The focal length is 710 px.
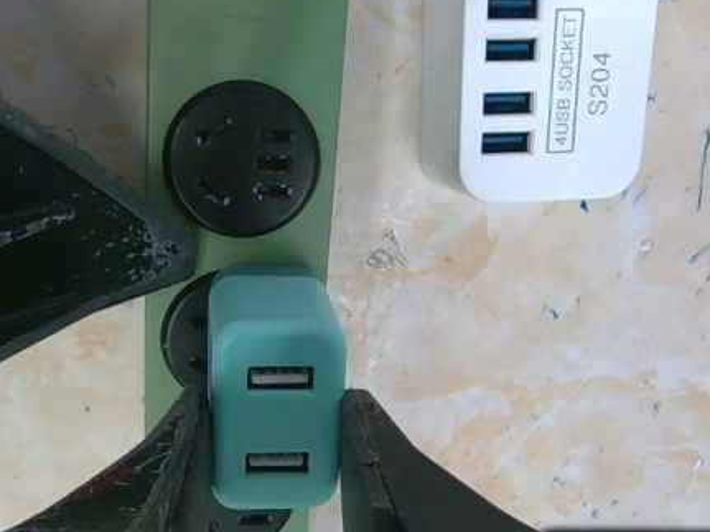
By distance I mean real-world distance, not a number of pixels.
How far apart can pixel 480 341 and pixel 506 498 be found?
0.194 feet

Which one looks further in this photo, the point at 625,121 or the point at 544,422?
the point at 544,422

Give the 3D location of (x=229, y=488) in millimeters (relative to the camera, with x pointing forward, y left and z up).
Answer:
(135, 24, -43)

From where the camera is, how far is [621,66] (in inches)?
7.07

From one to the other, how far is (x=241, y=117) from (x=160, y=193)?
0.086 feet

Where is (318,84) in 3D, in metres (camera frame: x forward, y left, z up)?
(0.168, 0.009, 0.042)

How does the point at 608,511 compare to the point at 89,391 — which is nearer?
the point at 89,391

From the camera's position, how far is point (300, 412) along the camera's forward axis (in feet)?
0.442

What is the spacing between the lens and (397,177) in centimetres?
20.7

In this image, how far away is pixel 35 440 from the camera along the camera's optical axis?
0.205 m

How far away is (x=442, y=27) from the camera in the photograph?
0.183 m

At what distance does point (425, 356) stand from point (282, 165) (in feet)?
0.277

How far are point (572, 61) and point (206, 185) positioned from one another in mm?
92

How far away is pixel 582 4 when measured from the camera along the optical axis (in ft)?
0.570

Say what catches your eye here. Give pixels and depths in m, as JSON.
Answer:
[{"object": "green power strip", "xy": [247, 33], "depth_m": 0.162}, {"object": "white USB strip", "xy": [536, 65], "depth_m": 0.175}, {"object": "teal plug", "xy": [272, 353], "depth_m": 0.132}]

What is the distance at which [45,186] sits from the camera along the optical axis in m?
0.132

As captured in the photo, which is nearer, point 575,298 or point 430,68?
point 430,68

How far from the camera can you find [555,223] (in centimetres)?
22.0
